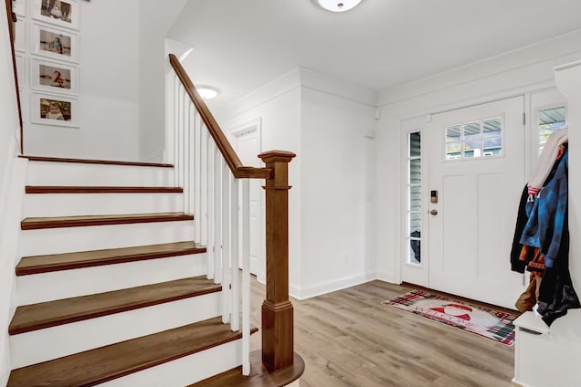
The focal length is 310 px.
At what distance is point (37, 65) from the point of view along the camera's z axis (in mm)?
3003

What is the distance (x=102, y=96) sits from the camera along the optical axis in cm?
331

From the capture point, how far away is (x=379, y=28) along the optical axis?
97.5 inches

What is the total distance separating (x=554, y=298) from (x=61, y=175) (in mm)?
2965

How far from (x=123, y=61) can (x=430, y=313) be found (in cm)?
404

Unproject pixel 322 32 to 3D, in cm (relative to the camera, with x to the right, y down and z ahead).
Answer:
(26, -133, 255)

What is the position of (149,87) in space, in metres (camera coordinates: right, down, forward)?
(-1.41, -1.06, 3.08)

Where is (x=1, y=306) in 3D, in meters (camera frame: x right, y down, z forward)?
(-1.02, 0.40, 1.09)

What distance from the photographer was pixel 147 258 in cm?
162

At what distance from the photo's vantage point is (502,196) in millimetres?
2898

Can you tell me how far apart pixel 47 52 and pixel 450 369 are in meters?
4.34

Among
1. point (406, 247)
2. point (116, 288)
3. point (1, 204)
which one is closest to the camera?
point (1, 204)

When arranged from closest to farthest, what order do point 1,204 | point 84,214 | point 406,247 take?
point 1,204
point 84,214
point 406,247

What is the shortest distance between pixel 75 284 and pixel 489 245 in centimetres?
332

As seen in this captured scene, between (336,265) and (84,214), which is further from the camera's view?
(336,265)

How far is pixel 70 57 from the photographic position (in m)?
3.14

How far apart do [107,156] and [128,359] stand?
2.66 metres

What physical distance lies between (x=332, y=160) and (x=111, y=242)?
2396 millimetres

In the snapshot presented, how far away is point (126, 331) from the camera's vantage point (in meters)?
1.41

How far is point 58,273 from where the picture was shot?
4.64ft

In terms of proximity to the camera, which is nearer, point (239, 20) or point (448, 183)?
point (239, 20)

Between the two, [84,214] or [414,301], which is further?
[414,301]

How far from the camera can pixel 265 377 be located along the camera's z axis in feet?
4.59
